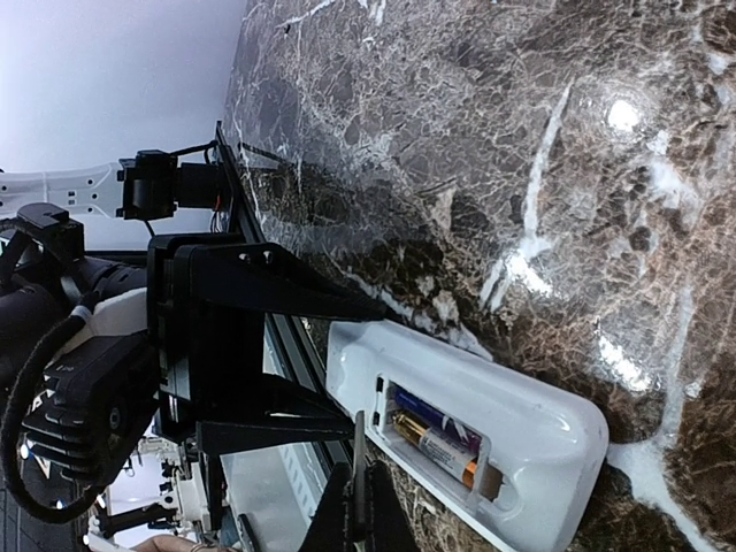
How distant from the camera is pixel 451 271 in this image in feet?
0.437

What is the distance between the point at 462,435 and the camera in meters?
0.104

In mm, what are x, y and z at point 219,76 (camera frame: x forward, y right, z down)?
(587, -237, -343)

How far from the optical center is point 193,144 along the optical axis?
644mm

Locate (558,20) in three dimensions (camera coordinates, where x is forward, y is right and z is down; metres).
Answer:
(0.086, 0.058, -0.074)

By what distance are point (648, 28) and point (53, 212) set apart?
0.318 meters

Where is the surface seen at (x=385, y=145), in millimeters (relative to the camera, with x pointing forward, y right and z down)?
(169, 13, -59)

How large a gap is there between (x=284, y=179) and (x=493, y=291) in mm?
216

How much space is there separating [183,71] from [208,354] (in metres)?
0.592

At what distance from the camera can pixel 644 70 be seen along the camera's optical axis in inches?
2.66

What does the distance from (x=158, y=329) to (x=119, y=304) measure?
0.022 metres

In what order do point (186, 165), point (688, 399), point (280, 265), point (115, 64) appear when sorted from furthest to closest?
1. point (115, 64)
2. point (186, 165)
3. point (280, 265)
4. point (688, 399)

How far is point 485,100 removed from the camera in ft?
0.378

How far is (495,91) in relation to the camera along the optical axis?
0.366 feet

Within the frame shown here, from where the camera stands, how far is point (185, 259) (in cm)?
15.0

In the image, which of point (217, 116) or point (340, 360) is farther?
point (217, 116)

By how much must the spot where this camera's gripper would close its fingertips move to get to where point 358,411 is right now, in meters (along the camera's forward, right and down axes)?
(0.052, 0.000, 0.000)

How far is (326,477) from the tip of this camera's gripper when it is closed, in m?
0.155

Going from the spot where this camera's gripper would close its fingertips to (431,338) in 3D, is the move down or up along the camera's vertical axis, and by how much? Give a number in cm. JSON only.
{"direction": "up", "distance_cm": 3.0}

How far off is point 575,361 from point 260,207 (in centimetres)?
31.5

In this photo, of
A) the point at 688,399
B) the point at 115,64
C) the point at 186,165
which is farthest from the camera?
the point at 115,64

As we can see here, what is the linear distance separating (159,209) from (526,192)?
46.3cm

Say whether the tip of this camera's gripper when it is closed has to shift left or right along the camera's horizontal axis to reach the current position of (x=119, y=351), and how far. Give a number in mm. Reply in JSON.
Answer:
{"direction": "left", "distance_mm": 79}

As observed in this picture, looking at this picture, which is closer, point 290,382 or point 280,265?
point 280,265

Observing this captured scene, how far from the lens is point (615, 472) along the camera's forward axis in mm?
75

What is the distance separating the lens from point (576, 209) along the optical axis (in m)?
0.090

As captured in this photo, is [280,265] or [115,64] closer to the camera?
[280,265]
